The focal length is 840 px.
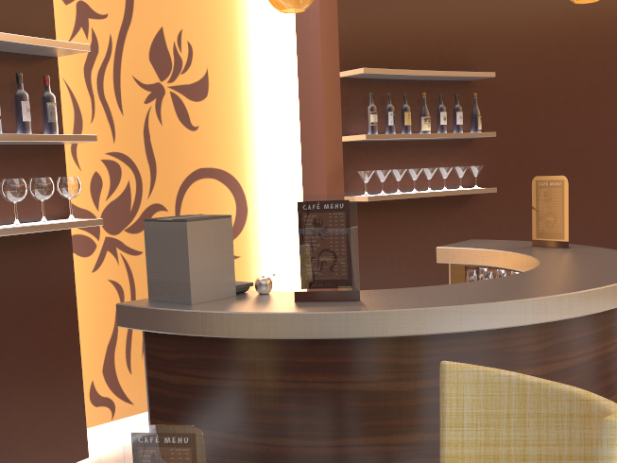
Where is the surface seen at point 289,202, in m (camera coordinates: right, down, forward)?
(-0.15, -0.23, 6.67)

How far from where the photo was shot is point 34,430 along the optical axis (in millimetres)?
4214

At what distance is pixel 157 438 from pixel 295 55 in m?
5.04

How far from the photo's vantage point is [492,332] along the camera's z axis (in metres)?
3.13

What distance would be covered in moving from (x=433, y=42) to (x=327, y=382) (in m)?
3.98

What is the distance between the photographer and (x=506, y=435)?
2441 mm

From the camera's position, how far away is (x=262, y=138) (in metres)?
6.44

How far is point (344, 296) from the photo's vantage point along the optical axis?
10.7ft

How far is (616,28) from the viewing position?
7.13m

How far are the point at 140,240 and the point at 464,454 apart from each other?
11.8 feet

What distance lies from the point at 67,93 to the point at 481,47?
3.22 m

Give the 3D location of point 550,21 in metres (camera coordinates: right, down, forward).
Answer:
(1.96, -1.70, 6.91)

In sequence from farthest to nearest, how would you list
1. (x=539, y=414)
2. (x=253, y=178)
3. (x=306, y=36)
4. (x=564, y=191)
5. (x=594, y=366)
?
(x=306, y=36) > (x=253, y=178) > (x=564, y=191) > (x=594, y=366) > (x=539, y=414)

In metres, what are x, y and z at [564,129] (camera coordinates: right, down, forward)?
(2.12, -0.84, 7.03)

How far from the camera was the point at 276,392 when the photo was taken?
3125 mm

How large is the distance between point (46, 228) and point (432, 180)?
3.34 m

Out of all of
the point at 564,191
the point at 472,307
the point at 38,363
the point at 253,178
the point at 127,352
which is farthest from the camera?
the point at 253,178

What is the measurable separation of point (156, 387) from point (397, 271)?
3217 mm

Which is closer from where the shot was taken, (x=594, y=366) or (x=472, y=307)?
(x=472, y=307)

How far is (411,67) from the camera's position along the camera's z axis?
6323mm

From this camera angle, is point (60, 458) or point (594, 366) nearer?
point (594, 366)

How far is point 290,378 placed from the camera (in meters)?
3.11

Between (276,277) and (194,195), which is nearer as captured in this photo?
(194,195)
